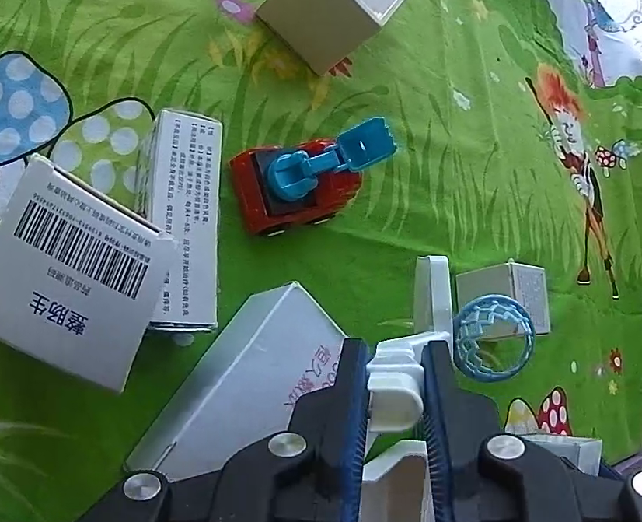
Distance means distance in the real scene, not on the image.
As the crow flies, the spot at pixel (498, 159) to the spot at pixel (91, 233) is 313mm.
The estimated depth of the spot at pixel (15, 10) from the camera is 151mm.
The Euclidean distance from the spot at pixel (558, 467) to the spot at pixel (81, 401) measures 148mm.
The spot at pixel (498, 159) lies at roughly 339mm from the camera.
